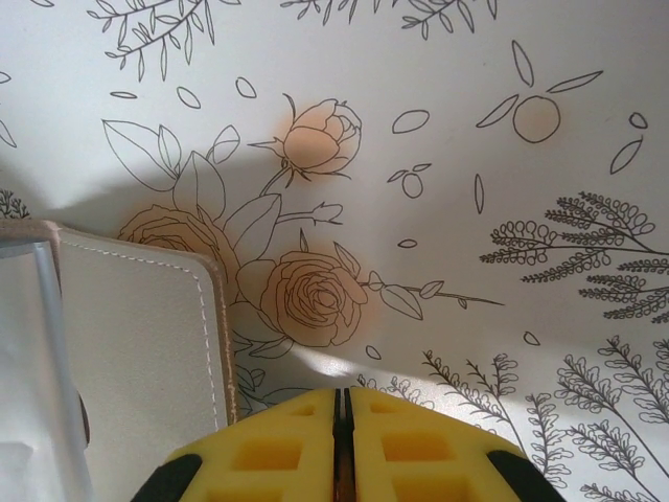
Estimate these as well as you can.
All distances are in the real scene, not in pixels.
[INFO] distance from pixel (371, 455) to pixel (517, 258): 5 centimetres
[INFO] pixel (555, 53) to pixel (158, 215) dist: 10 centimetres
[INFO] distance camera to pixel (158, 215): 11 centimetres
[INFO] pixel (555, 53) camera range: 8 centimetres
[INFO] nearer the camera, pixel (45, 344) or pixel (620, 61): pixel (620, 61)
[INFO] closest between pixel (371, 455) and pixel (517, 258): pixel (371, 455)
